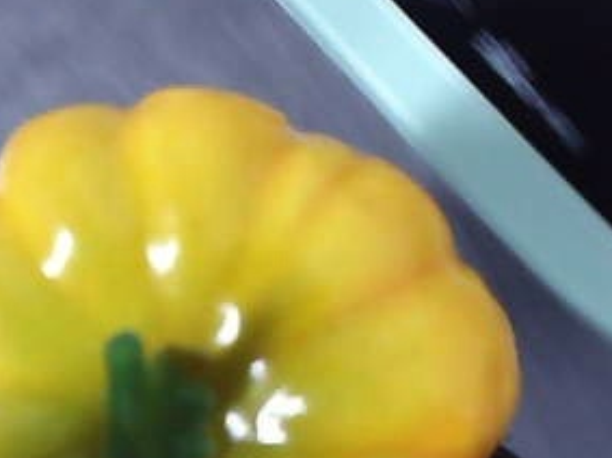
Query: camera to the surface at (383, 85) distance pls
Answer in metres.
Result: 0.235
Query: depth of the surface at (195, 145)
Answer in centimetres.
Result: 10.8
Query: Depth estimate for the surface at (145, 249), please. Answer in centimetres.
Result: 10.5
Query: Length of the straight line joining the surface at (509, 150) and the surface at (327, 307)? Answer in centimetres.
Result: 13.7
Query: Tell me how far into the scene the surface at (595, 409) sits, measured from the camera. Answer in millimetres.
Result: 286
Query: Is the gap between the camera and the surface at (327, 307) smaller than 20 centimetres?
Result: yep
